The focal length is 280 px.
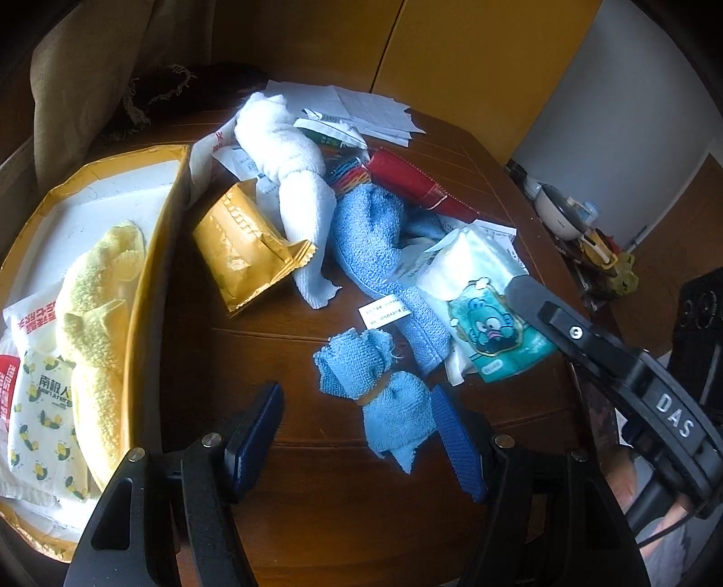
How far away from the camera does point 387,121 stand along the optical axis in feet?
1.386

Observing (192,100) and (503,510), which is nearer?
(503,510)

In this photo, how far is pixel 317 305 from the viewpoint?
0.178 m

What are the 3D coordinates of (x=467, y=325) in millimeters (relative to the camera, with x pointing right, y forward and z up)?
(59, 140, -7)

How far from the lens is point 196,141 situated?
0.261m

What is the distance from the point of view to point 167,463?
0.201ft

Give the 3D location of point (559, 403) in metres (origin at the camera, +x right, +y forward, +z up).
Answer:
(0.192, 0.202, -0.087)

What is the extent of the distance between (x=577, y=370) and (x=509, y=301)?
7.84 inches

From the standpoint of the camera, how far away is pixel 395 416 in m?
0.136

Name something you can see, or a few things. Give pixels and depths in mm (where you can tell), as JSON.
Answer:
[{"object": "red packet", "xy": [416, 185], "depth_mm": 172}, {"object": "knotted white towel", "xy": [294, 163], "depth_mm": 154}, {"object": "brown table", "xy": [289, 352], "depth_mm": 162}, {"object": "cartoon tissue pack", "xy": [493, 325], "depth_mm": 129}, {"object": "larger blue towel", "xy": [375, 239], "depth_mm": 168}, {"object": "rubber band", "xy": [370, 395]}]

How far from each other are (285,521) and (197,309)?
0.448 ft

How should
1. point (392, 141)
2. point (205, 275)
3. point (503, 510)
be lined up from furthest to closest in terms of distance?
point (392, 141) > point (205, 275) > point (503, 510)

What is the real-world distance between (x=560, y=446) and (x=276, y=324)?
0.260m

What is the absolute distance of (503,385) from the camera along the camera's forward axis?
0.634 feet

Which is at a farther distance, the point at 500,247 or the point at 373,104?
the point at 373,104

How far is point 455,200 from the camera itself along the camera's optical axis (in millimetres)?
174

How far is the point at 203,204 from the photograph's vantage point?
20.5 centimetres

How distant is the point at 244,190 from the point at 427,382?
0.176m
